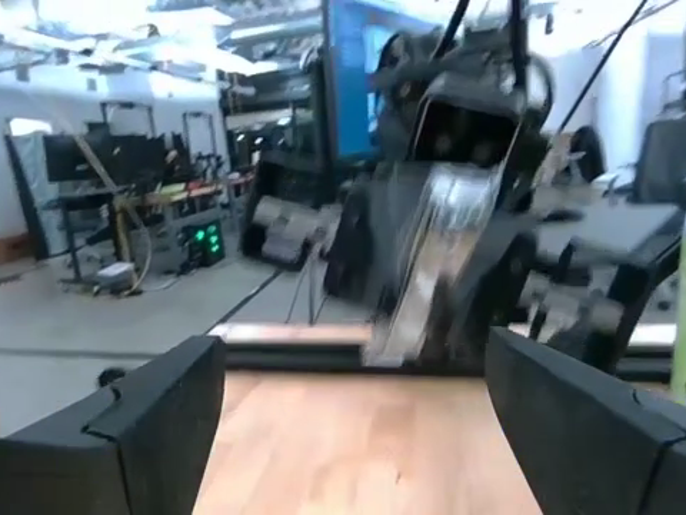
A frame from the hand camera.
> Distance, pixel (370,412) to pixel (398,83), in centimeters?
It's about 37.8cm.
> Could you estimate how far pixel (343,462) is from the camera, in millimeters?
447mm or so.
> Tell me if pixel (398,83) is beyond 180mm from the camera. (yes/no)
yes
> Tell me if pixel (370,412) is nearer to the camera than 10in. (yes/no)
no
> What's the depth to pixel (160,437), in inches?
I'd estimate 2.7in.
